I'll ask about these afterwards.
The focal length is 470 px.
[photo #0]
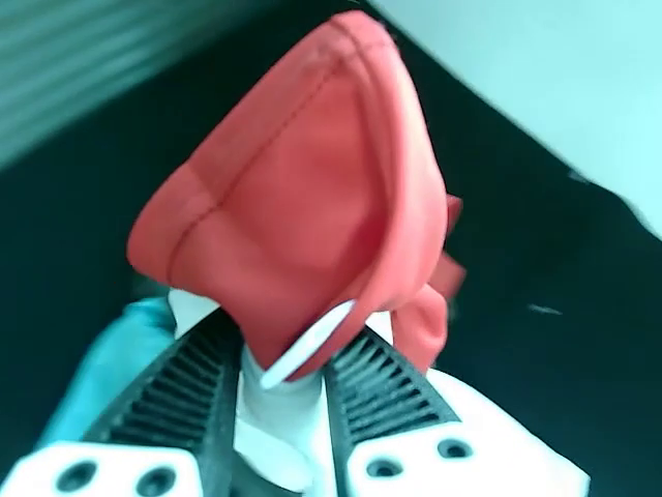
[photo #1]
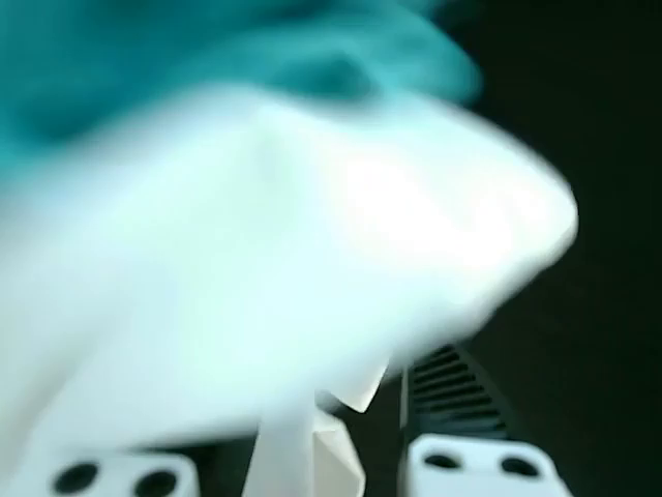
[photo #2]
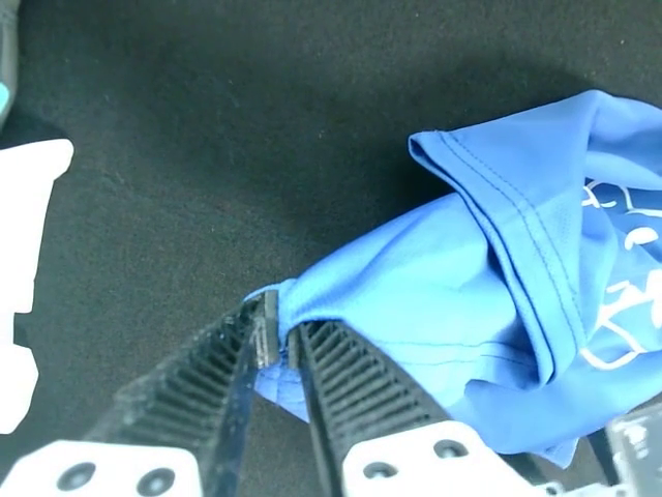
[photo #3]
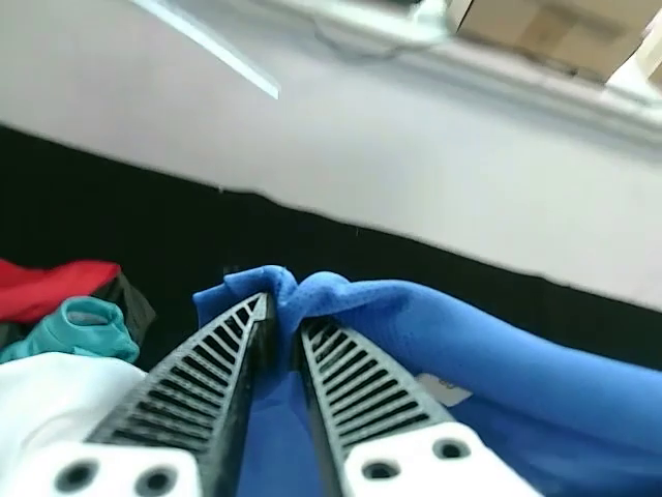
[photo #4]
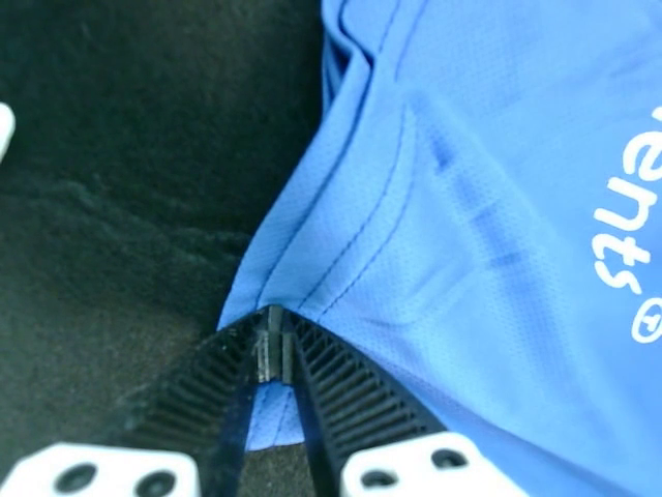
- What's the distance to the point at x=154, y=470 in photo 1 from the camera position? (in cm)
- I'd estimate 8.3 cm.
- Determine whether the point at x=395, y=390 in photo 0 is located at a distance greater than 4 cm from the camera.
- yes
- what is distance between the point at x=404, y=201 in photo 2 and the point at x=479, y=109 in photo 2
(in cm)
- Close to 5.6 cm.
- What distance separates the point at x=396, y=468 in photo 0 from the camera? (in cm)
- Roughly 7.6 cm.
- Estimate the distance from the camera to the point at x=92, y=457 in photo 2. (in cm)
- The camera is 7.2 cm from the point at x=92, y=457 in photo 2.
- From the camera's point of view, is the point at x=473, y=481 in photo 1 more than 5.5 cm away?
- yes
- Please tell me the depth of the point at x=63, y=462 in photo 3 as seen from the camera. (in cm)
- 6.9 cm or so.
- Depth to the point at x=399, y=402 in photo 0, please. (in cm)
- 9.0 cm, roughly.
